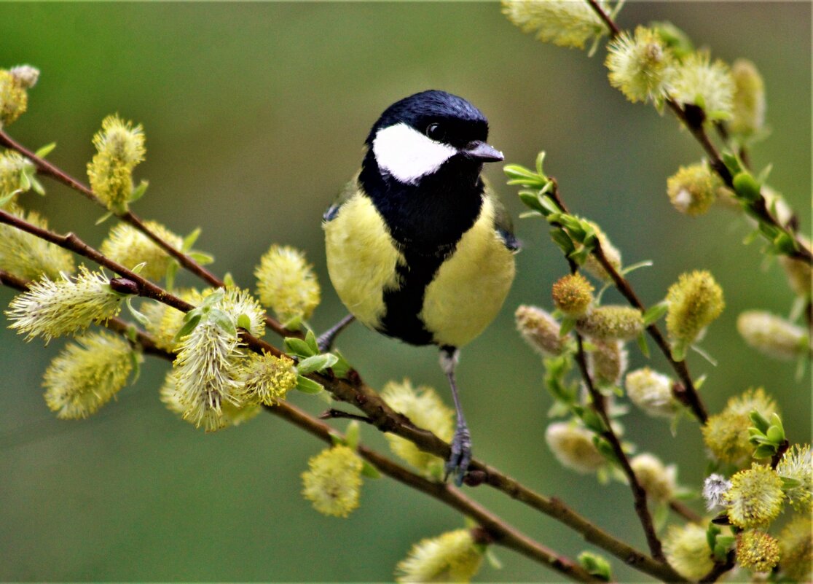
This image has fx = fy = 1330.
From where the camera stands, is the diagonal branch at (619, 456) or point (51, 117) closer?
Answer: The diagonal branch at (619, 456) is closest.
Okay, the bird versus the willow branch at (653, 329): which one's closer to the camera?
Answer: Should be the willow branch.
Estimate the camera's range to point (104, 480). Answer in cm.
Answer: Around 47.3 centimetres.
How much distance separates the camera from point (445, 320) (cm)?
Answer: That's 37.3 centimetres.
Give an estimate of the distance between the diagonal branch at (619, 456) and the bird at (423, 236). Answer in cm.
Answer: About 8.7 centimetres, straight-line.
